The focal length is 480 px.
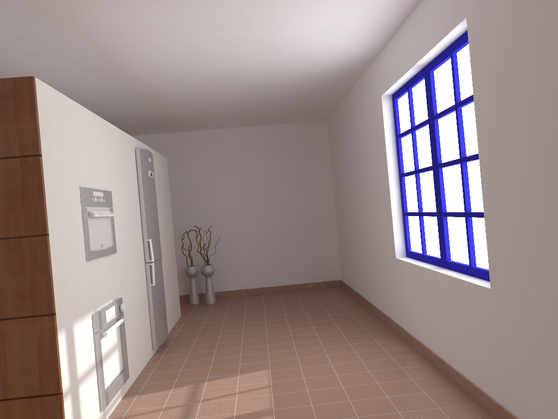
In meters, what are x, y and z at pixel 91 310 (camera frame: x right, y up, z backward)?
(-1.15, -0.62, -2.96)

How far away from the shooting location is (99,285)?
10.3 ft

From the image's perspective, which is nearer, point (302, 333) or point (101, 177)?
point (101, 177)

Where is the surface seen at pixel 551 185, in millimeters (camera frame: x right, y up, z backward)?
(1096, 95, -1946)

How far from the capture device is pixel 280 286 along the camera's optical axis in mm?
7190

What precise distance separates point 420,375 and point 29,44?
3516 millimetres

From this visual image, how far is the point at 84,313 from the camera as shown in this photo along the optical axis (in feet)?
9.27

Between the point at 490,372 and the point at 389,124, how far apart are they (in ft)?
7.61

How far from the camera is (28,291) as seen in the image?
242 centimetres

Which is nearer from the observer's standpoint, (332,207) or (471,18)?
(471,18)

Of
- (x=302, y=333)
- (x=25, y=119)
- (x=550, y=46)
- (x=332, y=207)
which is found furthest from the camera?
(x=332, y=207)

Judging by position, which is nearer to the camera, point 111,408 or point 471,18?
point 471,18

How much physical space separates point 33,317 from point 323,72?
3344 mm

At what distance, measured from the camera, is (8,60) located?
3577mm

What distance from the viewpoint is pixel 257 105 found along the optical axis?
5.79 meters

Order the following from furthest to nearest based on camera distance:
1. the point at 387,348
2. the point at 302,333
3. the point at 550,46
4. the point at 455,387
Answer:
the point at 302,333 > the point at 387,348 > the point at 455,387 > the point at 550,46

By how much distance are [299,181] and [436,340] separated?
4105 mm

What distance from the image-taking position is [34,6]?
2758mm

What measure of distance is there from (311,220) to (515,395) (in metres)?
4.95

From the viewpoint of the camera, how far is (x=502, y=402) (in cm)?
252

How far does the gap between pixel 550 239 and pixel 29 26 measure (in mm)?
3128

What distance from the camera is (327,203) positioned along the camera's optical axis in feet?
23.8

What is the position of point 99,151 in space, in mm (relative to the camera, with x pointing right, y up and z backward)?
(-1258, 404, -3395)
